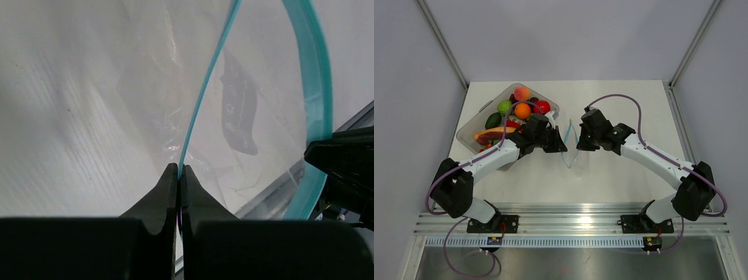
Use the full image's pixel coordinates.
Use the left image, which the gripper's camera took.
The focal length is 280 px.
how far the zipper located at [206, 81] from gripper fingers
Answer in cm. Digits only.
17.4

